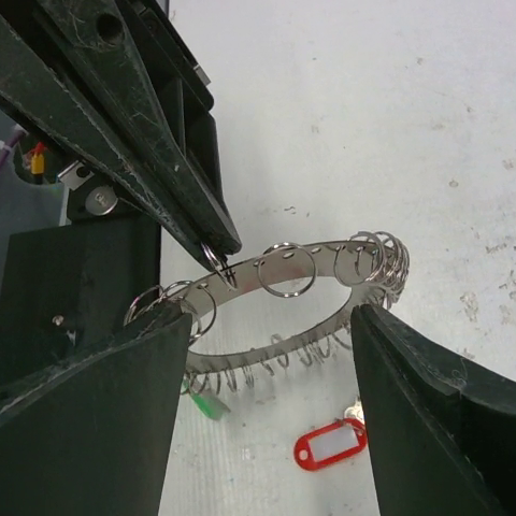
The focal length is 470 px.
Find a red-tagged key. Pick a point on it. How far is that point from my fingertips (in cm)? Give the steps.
Where the fingertips would meet: pixel (267, 314), depth ≈ 14.9 cm
Red-tagged key: pixel (332, 443), depth ≈ 29.9 cm
Ahead = object depth - fingertip depth = 29.9 - 14.9 = 15.0 cm
Right of the fingertips ≈ 3.9 cm
Down from the fingertips ≈ 10.1 cm
Total distance = sqrt(ahead^2 + right^2 + down^2) = sqrt(15.0^2 + 3.9^2 + 10.1^2) = 18.5 cm
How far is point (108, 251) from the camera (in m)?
0.385
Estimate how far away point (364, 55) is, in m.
0.442
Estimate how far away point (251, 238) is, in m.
0.374
